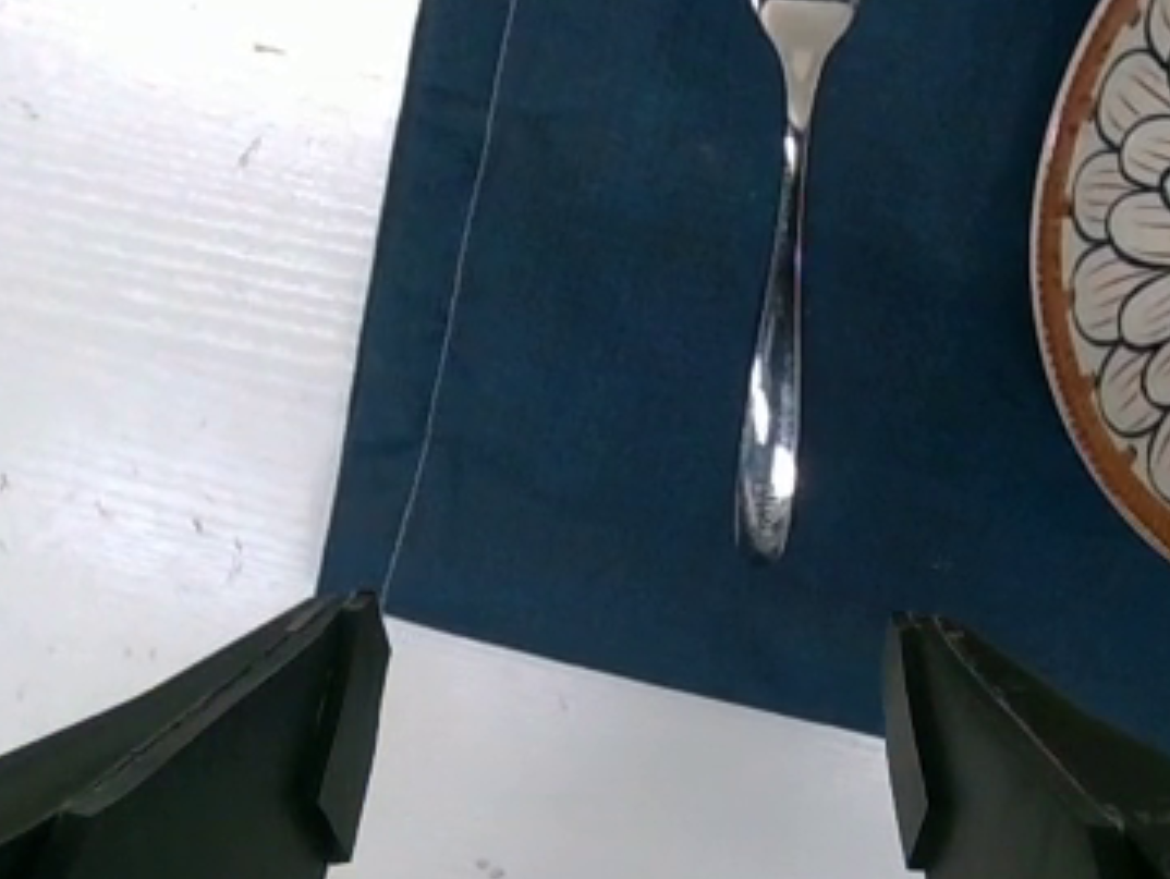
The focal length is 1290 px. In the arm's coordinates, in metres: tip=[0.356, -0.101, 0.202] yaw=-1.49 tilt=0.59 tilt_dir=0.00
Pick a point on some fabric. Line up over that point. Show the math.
Fabric: at (534, 498)
Going straight down, the gripper lands at: (619, 347)
Error right in the image ~ -0.023 m
Error up in the image ~ -0.040 m
Image right, in the arm's axes = (cos(yaw), sin(yaw)) = (cos(-1.49), sin(-1.49)) = (0.081, -0.997)
Image up, in the arm's axes = (-sin(yaw), cos(yaw)) = (0.997, 0.081)
Move = error right * image right + error up * image up = -0.023 * (0.081, -0.997) + (-0.040) * (0.997, 0.081) = (-0.042, 0.020) m
Target = tip + move = (0.356, -0.101) + (-0.042, 0.020) = (0.314, -0.081) m
Distance to move = sqrt((-0.042)**2 + 0.020**2) = 0.047 m
Lined up before moving (within 0.02 m)? 0.047 >= 0.02, so no
